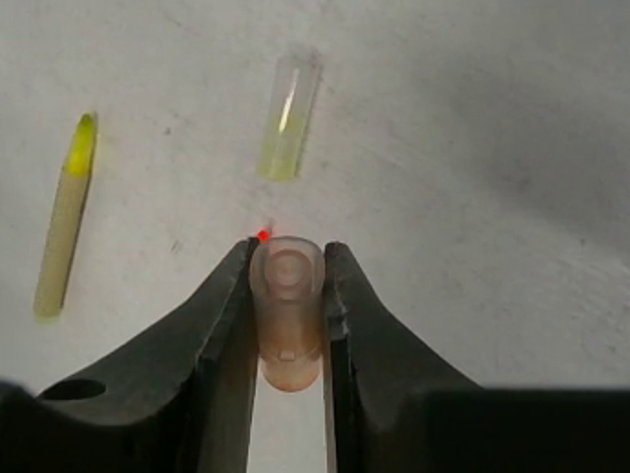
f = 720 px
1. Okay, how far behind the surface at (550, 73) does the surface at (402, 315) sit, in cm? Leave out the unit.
4.7
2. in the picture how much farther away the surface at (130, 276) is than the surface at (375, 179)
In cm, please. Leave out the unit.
7.5
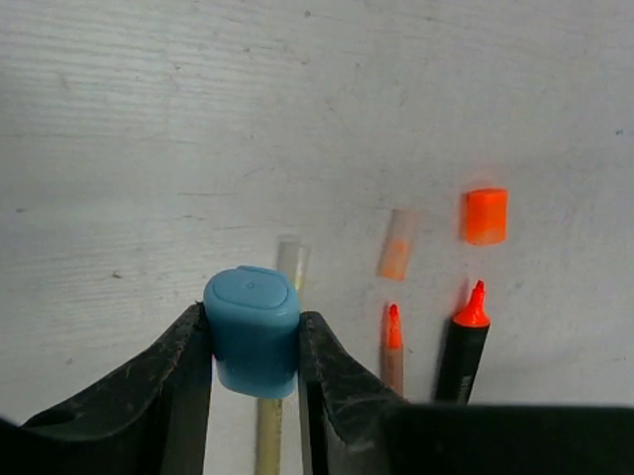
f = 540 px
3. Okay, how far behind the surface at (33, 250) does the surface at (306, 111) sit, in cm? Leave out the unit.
5.1
